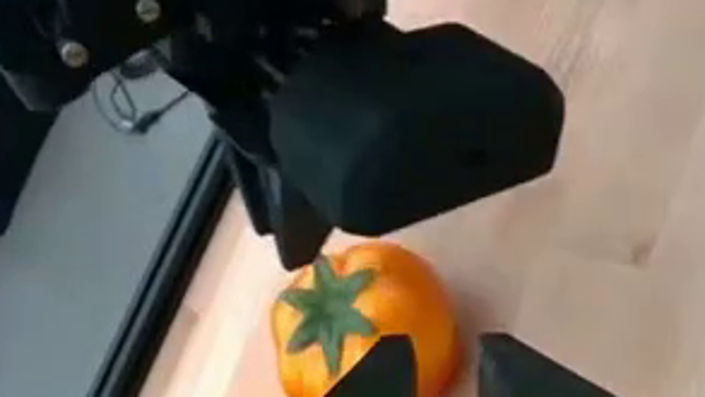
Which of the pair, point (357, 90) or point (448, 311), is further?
point (448, 311)

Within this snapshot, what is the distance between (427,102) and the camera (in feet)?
0.563

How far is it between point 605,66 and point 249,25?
0.686ft

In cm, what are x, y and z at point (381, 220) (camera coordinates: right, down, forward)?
(0.6, 0.5, 17.5)

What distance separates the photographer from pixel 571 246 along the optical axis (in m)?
0.333

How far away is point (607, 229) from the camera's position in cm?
32.6

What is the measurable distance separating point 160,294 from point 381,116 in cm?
31.9

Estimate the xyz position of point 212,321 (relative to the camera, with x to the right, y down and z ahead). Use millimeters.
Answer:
(-79, 70, 443)

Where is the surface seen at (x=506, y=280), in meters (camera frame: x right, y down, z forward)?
(0.068, 0.037, 0.345)

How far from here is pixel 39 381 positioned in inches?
76.34

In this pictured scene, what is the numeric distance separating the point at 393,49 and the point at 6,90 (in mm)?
2381

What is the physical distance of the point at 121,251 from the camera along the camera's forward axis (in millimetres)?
1956

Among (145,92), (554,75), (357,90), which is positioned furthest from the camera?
(145,92)

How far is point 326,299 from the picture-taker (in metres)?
0.329

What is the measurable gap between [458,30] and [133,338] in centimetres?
31.5

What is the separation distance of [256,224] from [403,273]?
0.232 feet

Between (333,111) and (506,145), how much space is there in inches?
1.62

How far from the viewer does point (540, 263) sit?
1.110 feet

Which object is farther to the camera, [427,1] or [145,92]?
[145,92]

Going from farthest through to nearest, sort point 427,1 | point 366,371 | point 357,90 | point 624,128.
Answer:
point 427,1, point 624,128, point 357,90, point 366,371

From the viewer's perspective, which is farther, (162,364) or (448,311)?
(162,364)

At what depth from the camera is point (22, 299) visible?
83.83 inches

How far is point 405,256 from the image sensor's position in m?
0.335
